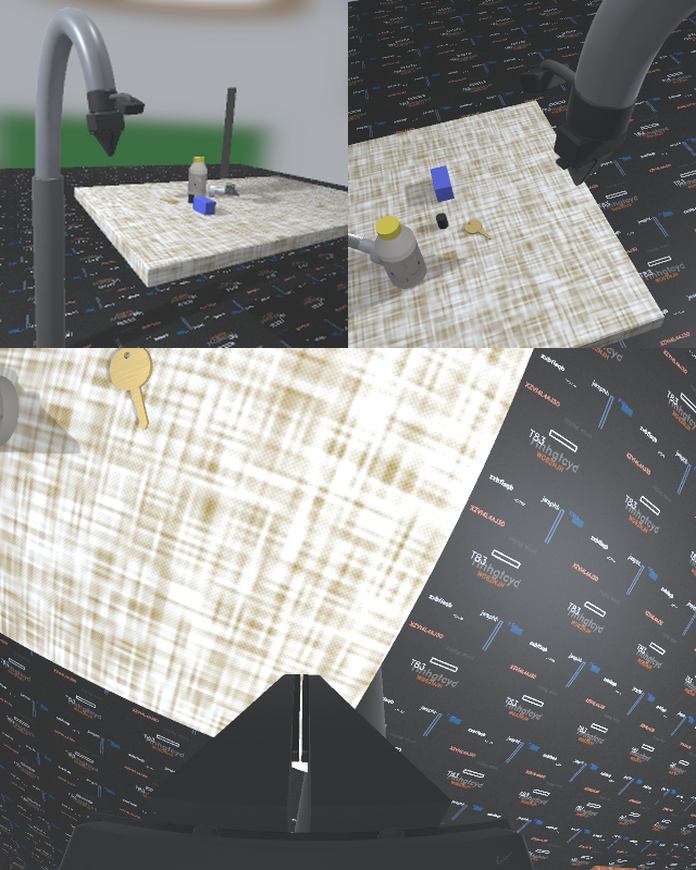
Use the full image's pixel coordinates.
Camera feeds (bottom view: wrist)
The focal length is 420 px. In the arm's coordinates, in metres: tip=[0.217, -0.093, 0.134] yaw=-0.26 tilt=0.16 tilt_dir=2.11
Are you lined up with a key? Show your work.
Key: at (132, 376)
Spot straight below the gripper: (326, 564)
Offset right in the picture ~ -0.108 m
Offset up in the picture ~ 0.108 m
Picture right, in the arm's axes = (cos(yaw), sin(yaw)) = (cos(-0.26), sin(-0.26)) = (0.966, -0.257)
Picture up, in the arm's axes = (-sin(yaw), cos(yaw)) = (0.257, 0.966)
Move = offset right * picture right + offset up * picture up = -0.108 * (0.966, -0.257) + 0.108 * (0.257, 0.966) = (-0.077, 0.132) m
Target = tip + move = (0.217, -0.093) + (-0.077, 0.132) = (0.140, 0.039) m
Length of the move = sqrt((-0.077)**2 + 0.132**2) = 0.153 m
Lined up (within 0.02 m)? 0.153 >= 0.02, so no
